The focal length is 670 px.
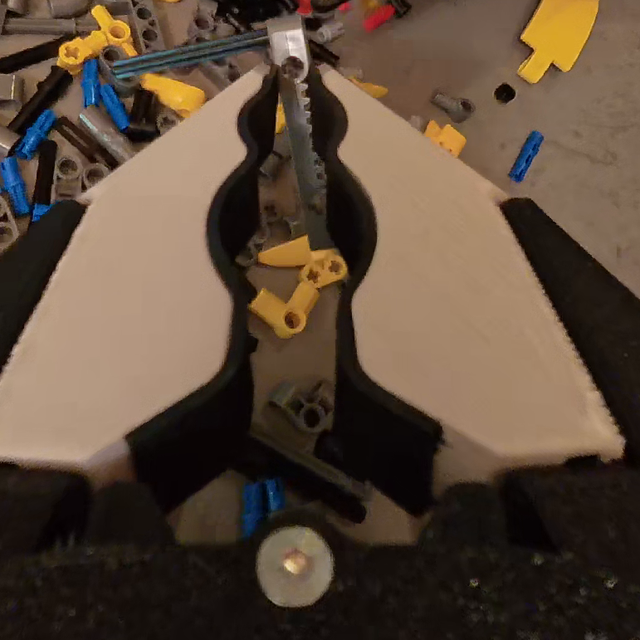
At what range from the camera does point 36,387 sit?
0.073 meters

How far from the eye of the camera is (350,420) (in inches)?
3.17

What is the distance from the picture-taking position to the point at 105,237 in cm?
8.8

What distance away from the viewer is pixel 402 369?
0.076 meters

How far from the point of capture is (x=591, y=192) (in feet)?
0.857

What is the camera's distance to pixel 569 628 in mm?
57

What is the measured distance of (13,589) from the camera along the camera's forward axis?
57 millimetres

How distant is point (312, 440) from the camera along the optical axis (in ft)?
0.644

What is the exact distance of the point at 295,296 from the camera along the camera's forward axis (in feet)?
0.652
